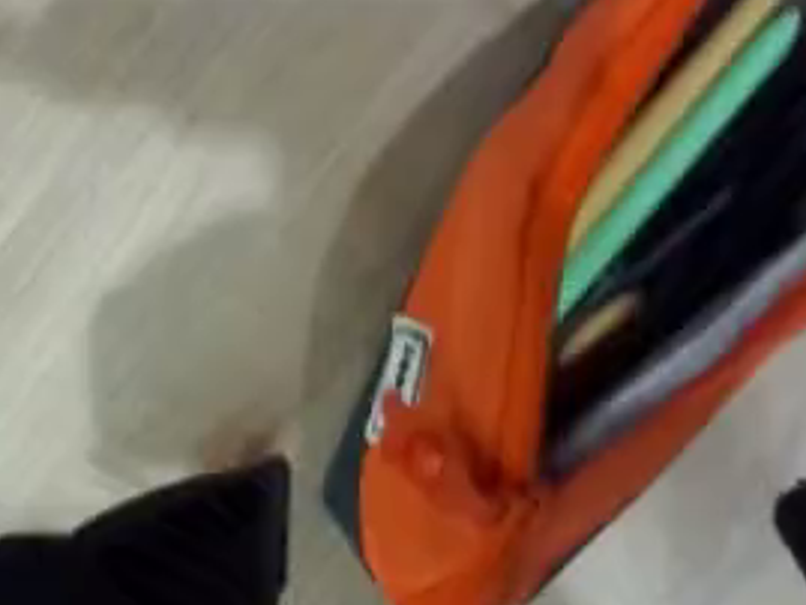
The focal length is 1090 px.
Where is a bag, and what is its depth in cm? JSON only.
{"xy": [501, 447], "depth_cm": 26.4}
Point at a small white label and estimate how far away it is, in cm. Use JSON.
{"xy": [408, 348], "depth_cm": 31.4}
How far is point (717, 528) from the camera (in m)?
0.372
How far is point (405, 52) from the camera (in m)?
0.337
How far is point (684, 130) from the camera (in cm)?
30.5
